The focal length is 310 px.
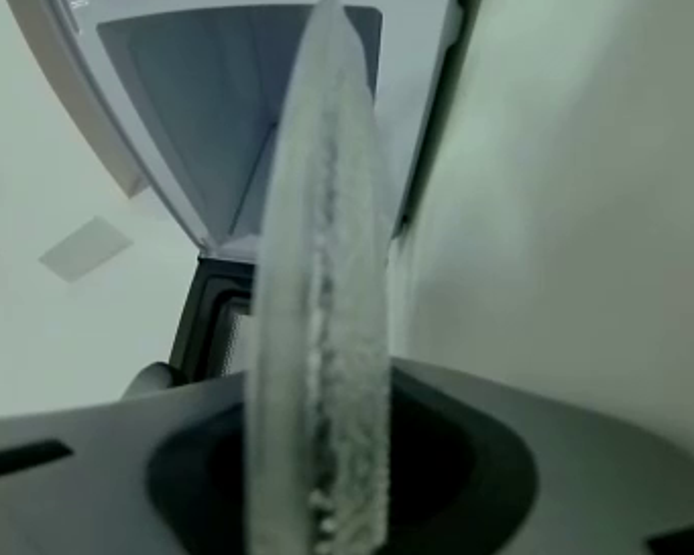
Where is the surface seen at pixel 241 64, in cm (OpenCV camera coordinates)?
(-13.8, -26.6, 31.7)

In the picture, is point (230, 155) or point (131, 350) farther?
point (131, 350)

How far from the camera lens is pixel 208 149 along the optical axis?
0.295 metres

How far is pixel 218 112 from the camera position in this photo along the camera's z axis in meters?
0.296

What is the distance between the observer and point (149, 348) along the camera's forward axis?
690 millimetres

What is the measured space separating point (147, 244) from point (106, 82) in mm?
739

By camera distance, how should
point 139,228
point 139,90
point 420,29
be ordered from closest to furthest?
point 420,29 < point 139,90 < point 139,228

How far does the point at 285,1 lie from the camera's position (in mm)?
111

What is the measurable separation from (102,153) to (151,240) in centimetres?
28.6

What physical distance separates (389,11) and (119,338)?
34.95 inches

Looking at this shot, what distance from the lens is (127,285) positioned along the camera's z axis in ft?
2.436

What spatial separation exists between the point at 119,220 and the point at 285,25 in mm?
730

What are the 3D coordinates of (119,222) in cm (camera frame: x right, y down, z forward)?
(-64.7, -12.8, 74.6)

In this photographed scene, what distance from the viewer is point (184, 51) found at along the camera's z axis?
20.9 centimetres

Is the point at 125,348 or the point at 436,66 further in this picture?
the point at 125,348

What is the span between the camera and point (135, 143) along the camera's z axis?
0.215 metres

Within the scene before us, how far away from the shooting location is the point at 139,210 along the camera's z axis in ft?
2.339
